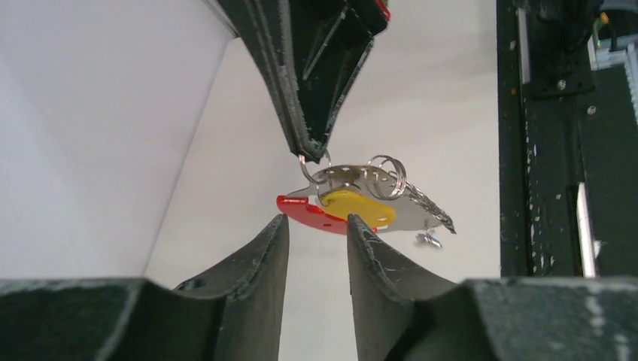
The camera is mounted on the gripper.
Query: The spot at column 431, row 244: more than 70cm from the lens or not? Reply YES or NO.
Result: NO
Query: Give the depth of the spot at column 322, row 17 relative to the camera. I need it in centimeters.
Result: Its depth is about 16.3cm.
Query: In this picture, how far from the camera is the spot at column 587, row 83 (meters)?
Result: Looks like 0.437m.
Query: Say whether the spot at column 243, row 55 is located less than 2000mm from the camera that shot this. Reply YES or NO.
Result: YES
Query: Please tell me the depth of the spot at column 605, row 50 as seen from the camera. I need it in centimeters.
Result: Maybe 45.1cm.
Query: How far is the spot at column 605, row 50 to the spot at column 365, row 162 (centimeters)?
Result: I'd say 37.4cm.
